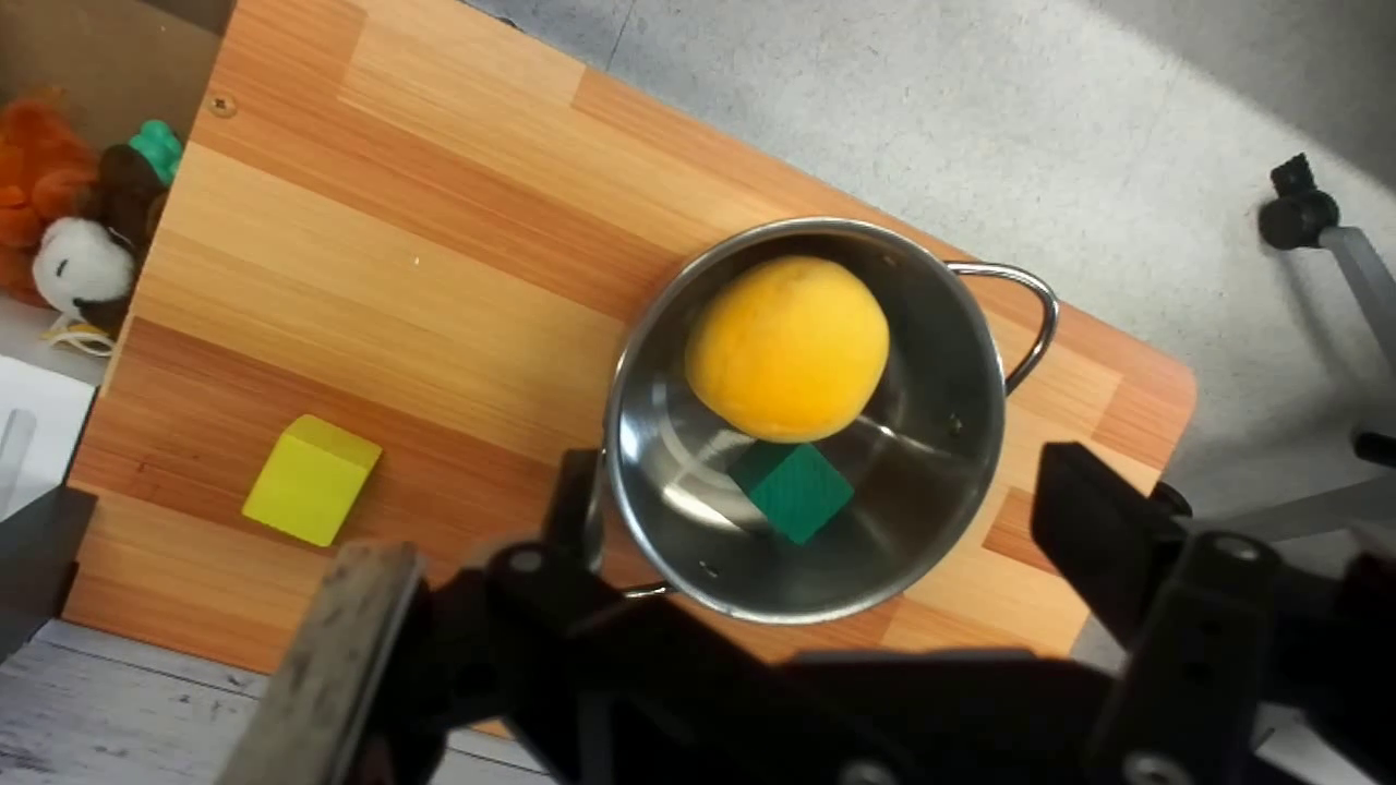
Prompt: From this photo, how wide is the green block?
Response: 3.9 centimeters

